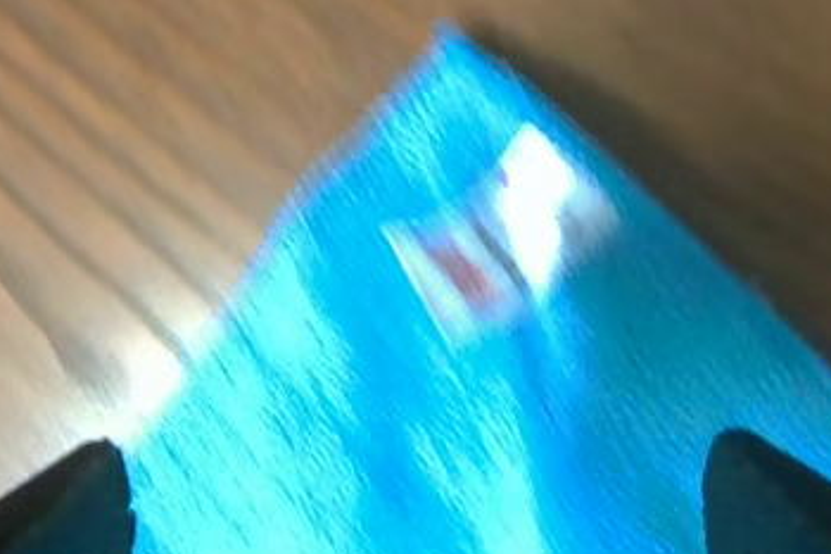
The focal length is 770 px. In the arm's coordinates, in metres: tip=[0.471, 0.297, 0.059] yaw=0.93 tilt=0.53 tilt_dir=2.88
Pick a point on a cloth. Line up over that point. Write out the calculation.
Cloth: pixel (416, 481)
Going straight down, the gripper lands at: (467, 406)
Offset right in the picture ≈ -0.011 m
Offset up in the picture ≈ -0.016 m
Picture right, in the arm's axes = (cos(yaw), sin(yaw)) = (cos(0.93), sin(0.93)) = (0.598, 0.802)
Picture up, in the arm's axes = (-sin(yaw), cos(yaw)) = (-0.802, 0.598)
Move = offset right × picture right + offset up × picture up = -0.011 × (0.598, 0.802) + (-0.016) × (-0.802, 0.598) = (0.006, -0.018) m
New position = tip + move = (0.471, 0.297) + (0.006, -0.018) = (0.477, 0.279) m
Length of the move = √(0.006² + (-0.018)²) = 0.019 m
Lined up to begin with (within 0.02 m)? 0.019 < 0.02, so yes
